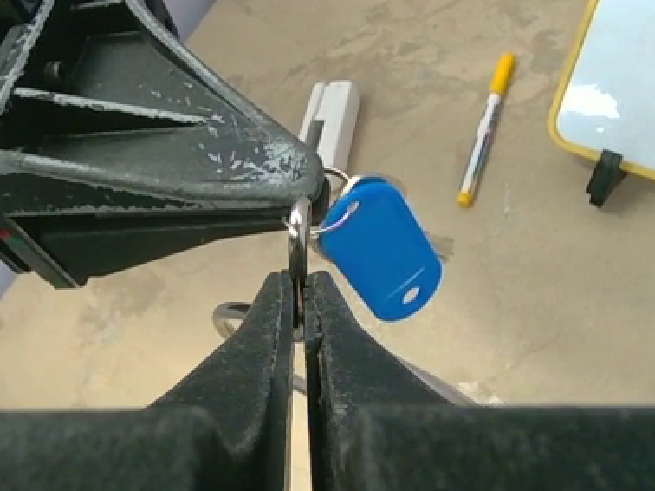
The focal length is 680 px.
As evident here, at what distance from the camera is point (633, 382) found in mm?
417

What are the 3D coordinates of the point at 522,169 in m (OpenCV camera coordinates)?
(0.146, -0.058, 0.514)

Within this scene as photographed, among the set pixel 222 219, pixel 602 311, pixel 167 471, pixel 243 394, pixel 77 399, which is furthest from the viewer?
pixel 77 399

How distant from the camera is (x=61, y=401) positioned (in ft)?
1.922

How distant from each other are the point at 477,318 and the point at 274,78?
33.1 cm

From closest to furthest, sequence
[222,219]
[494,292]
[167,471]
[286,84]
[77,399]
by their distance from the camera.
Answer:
[167,471]
[222,219]
[494,292]
[77,399]
[286,84]

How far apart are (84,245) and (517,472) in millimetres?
162

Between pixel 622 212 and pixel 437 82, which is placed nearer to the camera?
pixel 622 212

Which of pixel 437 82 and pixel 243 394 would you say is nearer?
pixel 243 394

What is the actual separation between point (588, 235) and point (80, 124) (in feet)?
1.271

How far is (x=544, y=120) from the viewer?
526 millimetres

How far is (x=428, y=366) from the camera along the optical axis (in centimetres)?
47.1

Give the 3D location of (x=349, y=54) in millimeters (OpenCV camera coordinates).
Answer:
(20, -183, 646)

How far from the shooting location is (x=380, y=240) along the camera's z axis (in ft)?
0.522

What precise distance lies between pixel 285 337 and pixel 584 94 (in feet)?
1.387

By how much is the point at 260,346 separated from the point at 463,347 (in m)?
0.387

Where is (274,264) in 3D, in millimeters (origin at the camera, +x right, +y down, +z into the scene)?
(-44, 15, 563)

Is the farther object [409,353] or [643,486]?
[409,353]

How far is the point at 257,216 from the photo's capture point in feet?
0.517

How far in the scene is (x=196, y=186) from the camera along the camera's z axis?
0.153m

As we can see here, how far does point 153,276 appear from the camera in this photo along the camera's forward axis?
611mm

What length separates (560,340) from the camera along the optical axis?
445 mm

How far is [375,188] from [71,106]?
7.7 cm
